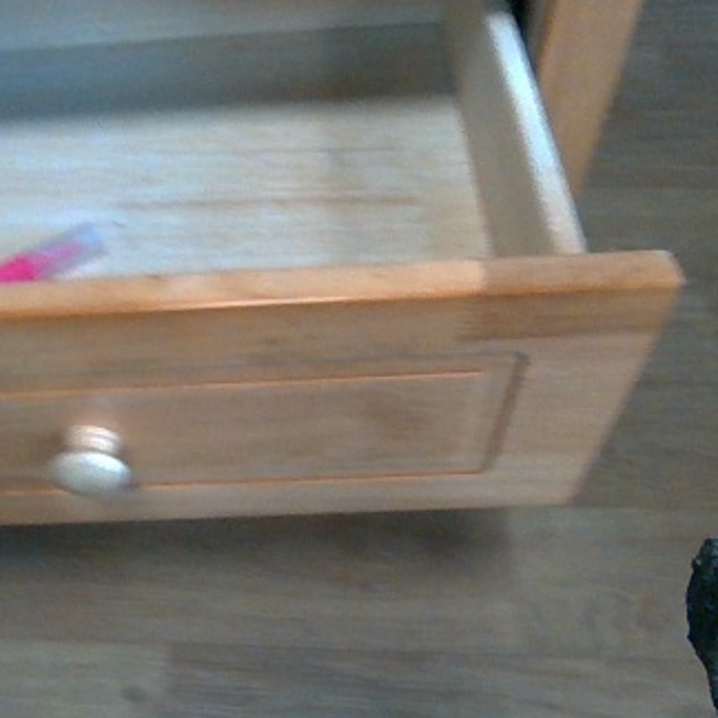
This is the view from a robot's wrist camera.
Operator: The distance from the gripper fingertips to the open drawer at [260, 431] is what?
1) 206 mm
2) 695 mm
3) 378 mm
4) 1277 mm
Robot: 1)
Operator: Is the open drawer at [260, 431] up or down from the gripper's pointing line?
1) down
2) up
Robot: 1)
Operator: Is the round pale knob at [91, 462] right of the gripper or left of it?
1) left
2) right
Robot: 1)
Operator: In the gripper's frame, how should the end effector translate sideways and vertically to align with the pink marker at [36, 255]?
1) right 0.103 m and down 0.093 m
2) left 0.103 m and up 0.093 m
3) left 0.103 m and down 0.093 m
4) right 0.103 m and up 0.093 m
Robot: 3)
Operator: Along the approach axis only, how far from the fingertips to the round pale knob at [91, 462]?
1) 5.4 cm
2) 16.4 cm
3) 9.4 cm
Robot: 2)
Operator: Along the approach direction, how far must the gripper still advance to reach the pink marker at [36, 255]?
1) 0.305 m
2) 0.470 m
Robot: 1)
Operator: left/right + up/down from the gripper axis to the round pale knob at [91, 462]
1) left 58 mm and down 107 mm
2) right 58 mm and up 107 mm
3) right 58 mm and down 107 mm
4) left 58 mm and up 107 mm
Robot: 1)
